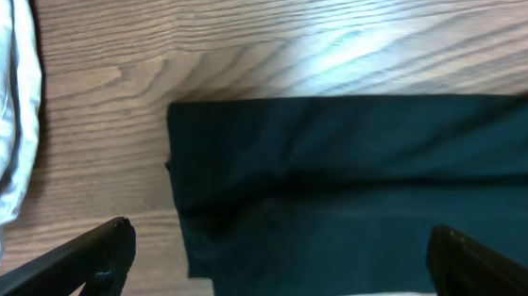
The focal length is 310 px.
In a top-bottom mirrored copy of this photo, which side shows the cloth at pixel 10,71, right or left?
left
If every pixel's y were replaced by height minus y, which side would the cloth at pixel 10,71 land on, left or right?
left
